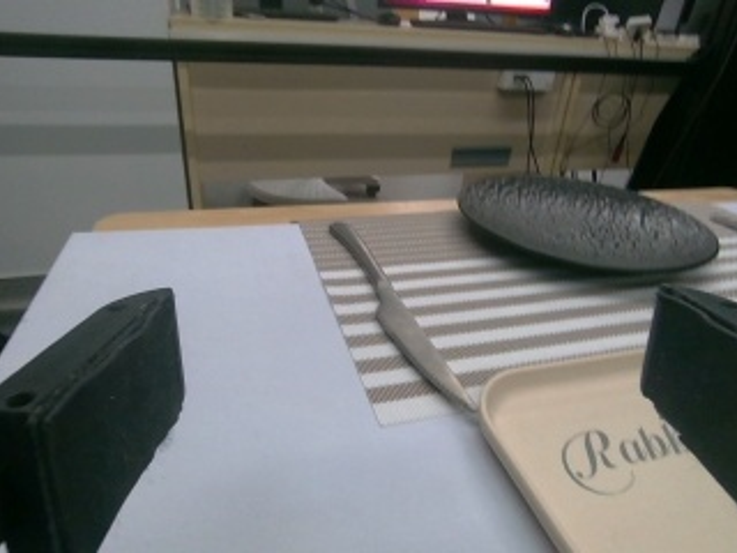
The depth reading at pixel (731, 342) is 7.5cm.
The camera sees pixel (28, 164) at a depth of 122.6cm.
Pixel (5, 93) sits 114.3cm from the camera.
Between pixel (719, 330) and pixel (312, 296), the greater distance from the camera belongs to pixel (312, 296).
